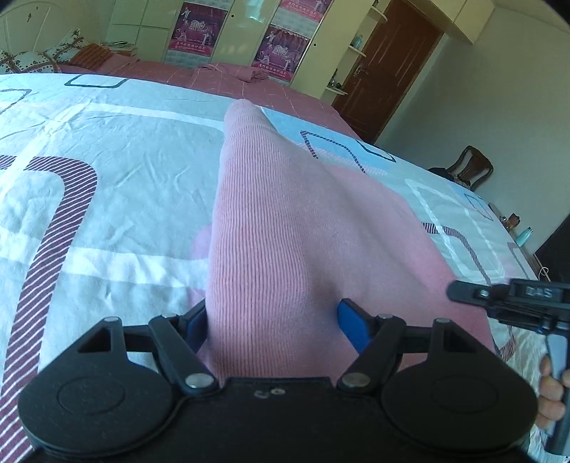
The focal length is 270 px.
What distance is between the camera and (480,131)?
1911mm

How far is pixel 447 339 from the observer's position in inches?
3.09

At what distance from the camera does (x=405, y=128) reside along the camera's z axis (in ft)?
9.618

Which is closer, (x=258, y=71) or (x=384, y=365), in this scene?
(x=384, y=365)

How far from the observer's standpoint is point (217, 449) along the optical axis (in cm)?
3.8

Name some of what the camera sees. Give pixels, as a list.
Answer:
- pink ribbed knit garment [285, 228]

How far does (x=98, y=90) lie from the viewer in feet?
0.931

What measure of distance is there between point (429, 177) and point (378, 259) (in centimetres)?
54.6

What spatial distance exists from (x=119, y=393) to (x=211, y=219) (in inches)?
6.65

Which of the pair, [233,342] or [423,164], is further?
[423,164]

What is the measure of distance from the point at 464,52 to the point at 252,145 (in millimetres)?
3545

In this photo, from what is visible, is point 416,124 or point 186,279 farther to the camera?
point 416,124

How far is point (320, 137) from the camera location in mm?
444

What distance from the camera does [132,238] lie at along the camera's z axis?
0.164 m

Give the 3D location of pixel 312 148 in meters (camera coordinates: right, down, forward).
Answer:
(0.053, -0.144, 0.393)

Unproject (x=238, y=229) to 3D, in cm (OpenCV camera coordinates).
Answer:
(-2.1, -0.6, 13.8)

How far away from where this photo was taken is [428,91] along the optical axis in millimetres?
2545

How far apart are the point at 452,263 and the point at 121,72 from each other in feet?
5.596
